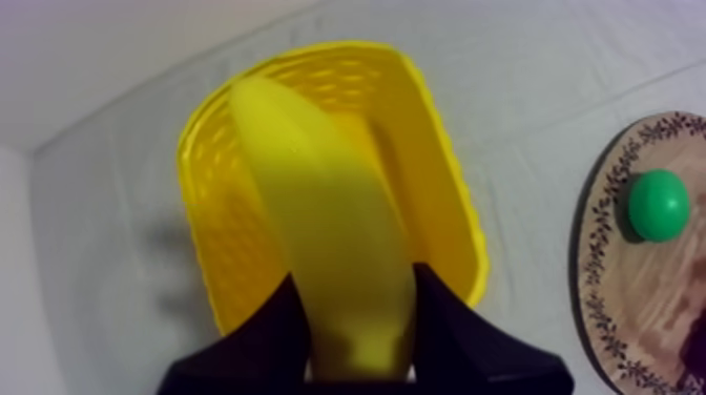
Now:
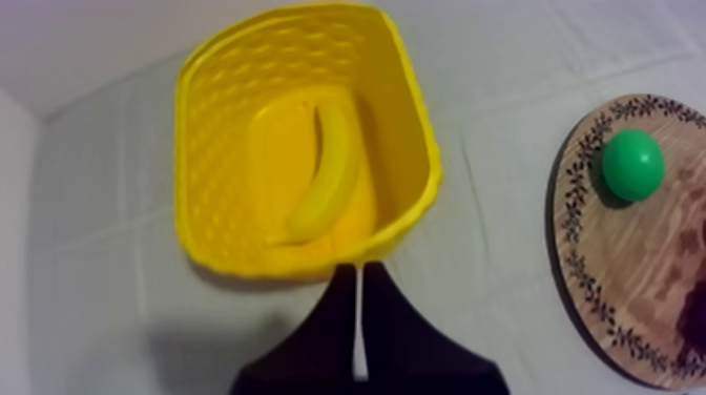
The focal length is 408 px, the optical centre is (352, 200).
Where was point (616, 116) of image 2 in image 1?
[643, 140]
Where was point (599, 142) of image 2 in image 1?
[626, 173]
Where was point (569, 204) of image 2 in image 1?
[593, 245]
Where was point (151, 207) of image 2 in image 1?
[161, 257]
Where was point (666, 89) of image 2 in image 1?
[695, 102]
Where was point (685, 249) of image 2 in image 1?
[696, 278]
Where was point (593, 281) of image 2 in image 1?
[609, 320]
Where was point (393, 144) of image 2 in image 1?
[417, 193]
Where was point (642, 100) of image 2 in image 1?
[670, 119]
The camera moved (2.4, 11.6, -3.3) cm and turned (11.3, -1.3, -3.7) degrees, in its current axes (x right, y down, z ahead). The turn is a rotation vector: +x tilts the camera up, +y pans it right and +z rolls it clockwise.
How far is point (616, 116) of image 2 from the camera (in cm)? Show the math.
Match in image 1: (643, 140)
Lens distortion: too large to triangulate
Estimated depth ≈ 36.5 cm
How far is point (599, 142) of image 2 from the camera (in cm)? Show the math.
Match in image 1: (626, 173)
Lens distortion: too large to triangulate
Estimated depth ≈ 35.8 cm
